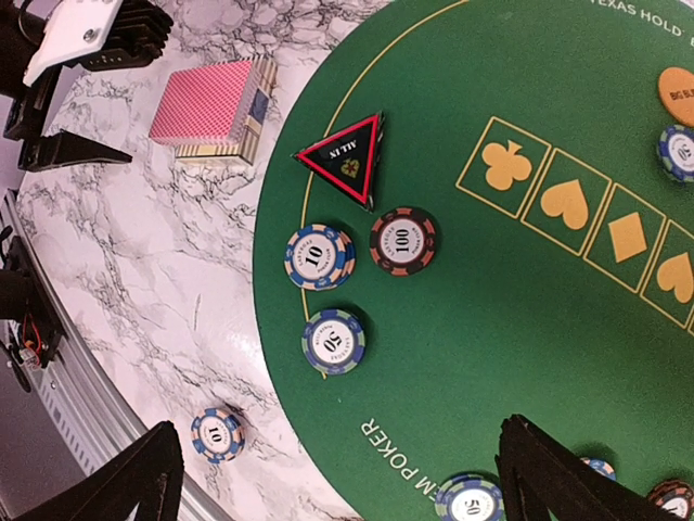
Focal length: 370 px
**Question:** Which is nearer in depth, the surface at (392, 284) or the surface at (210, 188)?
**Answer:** Of the surface at (392, 284) and the surface at (210, 188), the camera is closer to the surface at (392, 284).

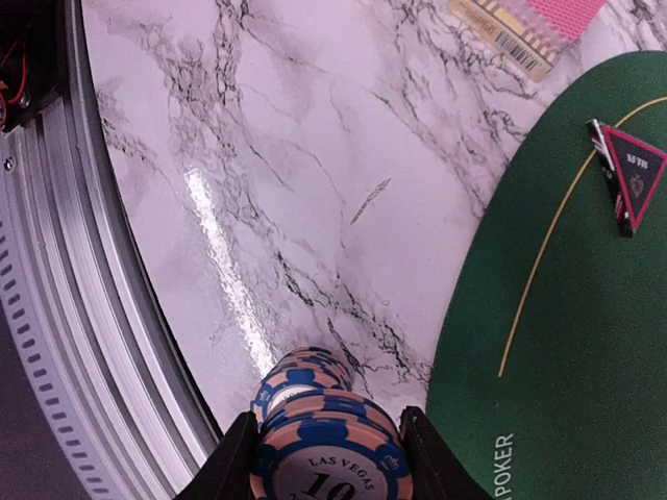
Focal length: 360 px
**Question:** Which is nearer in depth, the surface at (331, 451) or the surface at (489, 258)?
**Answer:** Of the surface at (331, 451) and the surface at (489, 258), the camera is closer to the surface at (331, 451).

